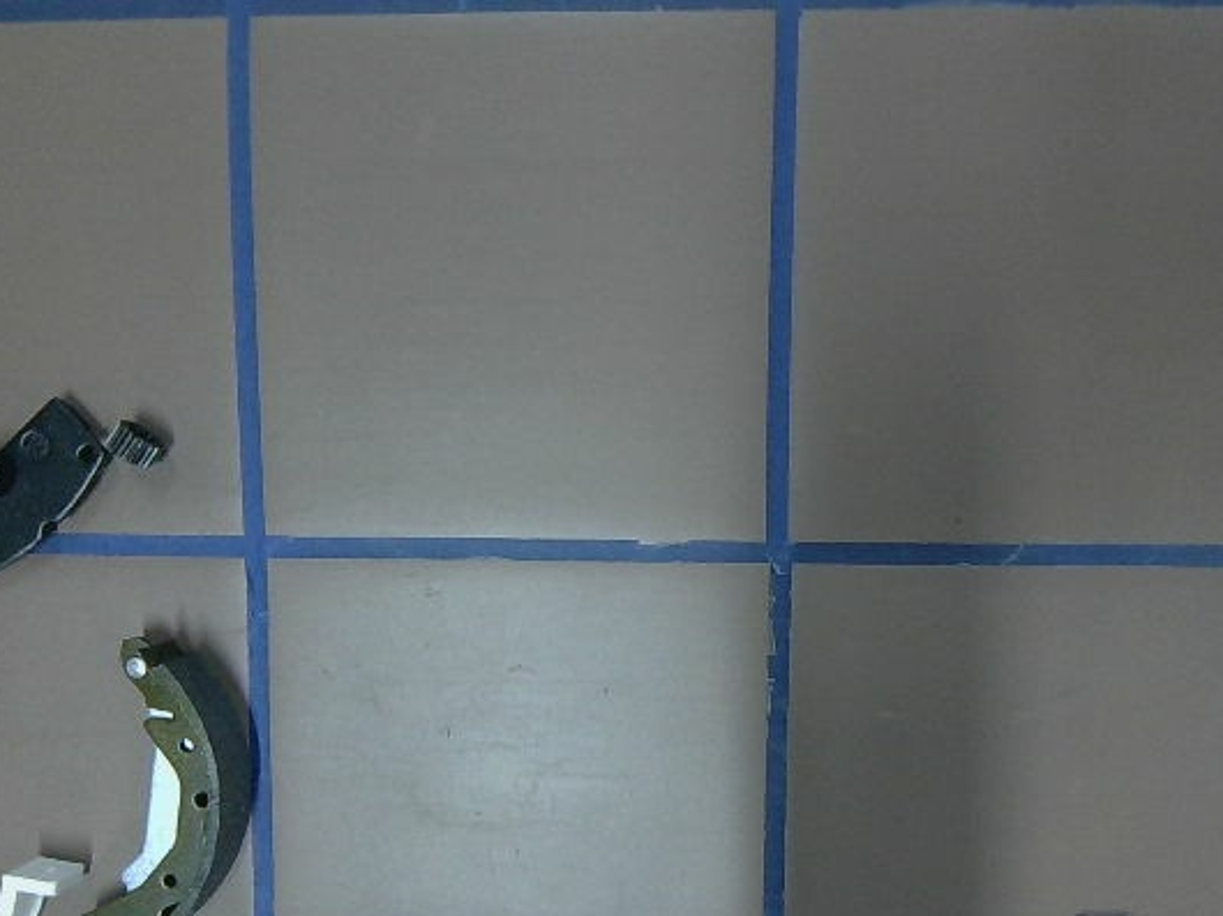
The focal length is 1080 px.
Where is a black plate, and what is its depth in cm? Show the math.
Position in the image: (17, 483)
Edges: (11, 439), (68, 518)
Span in the image = √((68 - 11)² + (518 - 439)²) = 97 px
True span ≈ 4.2 cm
Depth = focal length × true span / span in the image = 1080 × 4.2 / 97 = 46.8 cm
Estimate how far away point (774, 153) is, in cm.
45.2
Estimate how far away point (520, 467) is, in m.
0.478
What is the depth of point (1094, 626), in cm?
47.8
